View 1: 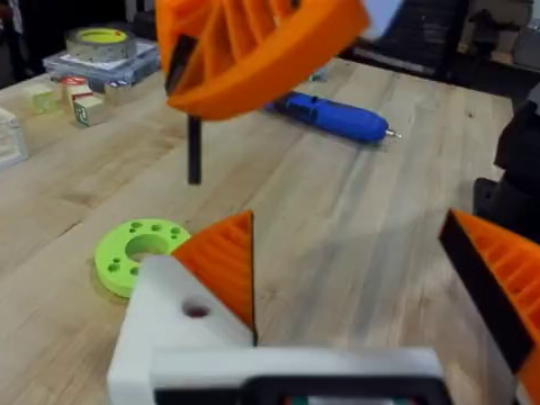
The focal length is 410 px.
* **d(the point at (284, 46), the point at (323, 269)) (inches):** 13
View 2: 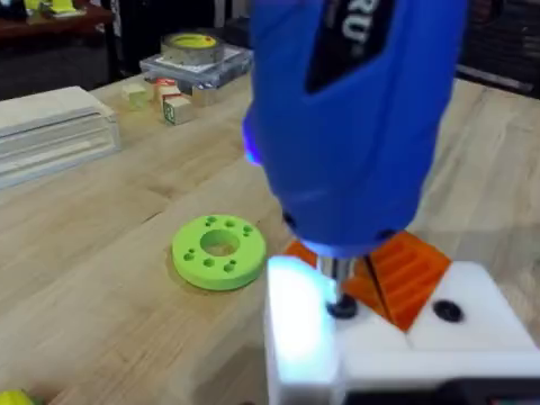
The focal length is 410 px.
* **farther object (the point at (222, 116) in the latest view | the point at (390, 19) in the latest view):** point at (222, 116) in the latest view
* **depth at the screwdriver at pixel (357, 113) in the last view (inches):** 3
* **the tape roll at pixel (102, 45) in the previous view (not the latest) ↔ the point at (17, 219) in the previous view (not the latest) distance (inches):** 14
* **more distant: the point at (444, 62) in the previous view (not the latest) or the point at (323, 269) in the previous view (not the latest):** point at (444, 62) in the previous view (not the latest)
